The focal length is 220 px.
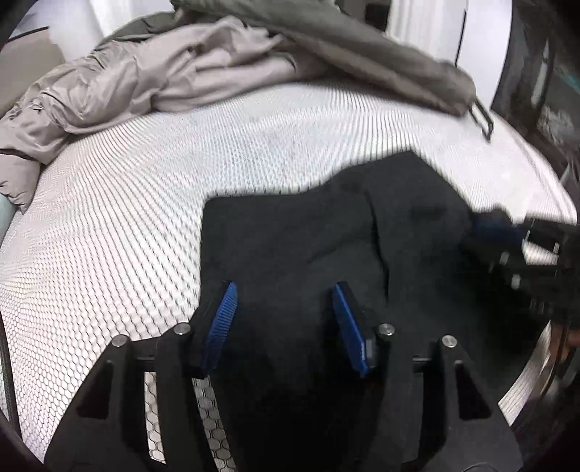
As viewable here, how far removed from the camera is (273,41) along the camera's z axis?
38.9 centimetres

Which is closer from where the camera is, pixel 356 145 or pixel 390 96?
pixel 356 145

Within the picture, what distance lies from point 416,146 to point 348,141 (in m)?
0.135

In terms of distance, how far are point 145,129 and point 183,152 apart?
16.2cm

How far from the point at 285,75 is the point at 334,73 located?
14.3 cm

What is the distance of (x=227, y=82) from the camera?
0.397m

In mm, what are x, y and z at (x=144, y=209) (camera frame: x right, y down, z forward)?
(-175, -28, 241)

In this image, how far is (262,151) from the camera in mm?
310

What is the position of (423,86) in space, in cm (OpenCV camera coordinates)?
(34.8, -36.4, 39.4)

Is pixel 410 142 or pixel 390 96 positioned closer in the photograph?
pixel 410 142

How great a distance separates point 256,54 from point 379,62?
0.286m

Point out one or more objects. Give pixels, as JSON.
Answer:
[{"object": "black pants", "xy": [308, 232]}, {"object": "honeycomb-patterned mattress", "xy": [109, 236]}]

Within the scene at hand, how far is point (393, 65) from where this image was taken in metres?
0.377

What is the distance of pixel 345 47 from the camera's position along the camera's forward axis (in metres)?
0.381

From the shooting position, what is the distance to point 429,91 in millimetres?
401

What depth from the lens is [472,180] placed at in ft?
0.940

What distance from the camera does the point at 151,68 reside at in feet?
1.090
